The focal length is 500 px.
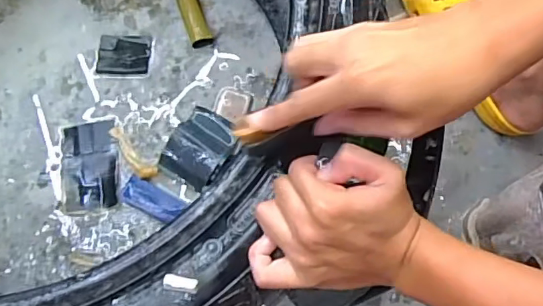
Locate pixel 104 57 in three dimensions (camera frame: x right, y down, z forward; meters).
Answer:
(-0.231, -0.132, 0.690)

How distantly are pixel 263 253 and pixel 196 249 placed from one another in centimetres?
5.1

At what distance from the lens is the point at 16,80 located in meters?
0.685

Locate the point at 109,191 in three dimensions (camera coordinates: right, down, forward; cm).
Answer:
(-20.5, 4.9, 62.9)

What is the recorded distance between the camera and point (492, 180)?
62.2 centimetres

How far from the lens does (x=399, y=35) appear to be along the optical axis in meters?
0.281

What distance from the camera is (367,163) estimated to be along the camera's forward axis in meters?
0.314

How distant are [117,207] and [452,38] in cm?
47.2

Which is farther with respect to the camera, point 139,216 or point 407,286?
point 139,216

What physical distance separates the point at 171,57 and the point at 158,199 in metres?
0.205

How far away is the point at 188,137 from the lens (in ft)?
2.034

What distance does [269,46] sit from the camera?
691mm

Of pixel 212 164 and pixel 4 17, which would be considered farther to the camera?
pixel 4 17

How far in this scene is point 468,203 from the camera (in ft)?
2.026

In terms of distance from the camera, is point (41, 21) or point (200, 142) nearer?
point (200, 142)

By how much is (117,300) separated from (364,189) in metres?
0.186

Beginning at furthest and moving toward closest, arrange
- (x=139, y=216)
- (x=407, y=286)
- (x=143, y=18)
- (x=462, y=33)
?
(x=143, y=18) > (x=139, y=216) > (x=407, y=286) > (x=462, y=33)

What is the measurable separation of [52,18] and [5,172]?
0.756 ft

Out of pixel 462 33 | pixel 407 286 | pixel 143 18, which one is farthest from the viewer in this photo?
pixel 143 18

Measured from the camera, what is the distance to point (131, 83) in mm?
679

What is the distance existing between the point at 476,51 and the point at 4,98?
0.627 metres

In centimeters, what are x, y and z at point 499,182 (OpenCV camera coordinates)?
(28.4, 3.6, 62.1)

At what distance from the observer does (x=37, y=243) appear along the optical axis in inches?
24.28
